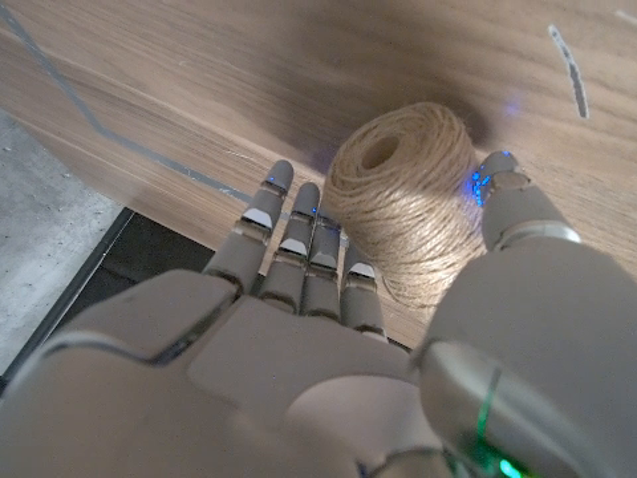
The point at (580, 106) is at a depth of 0.11 m.
In this image, the depth of the point at (516, 51) is roughly 0.11 m.
The estimated distance from the point at (580, 106) to the point at (231, 97) is 0.19 m.
From the camera's viewpoint, the farther of the point at (311, 79) and the point at (43, 29) is the point at (43, 29).
In the real scene, the point at (487, 29) and the point at (311, 79) are separated by 0.09 m, point to point.
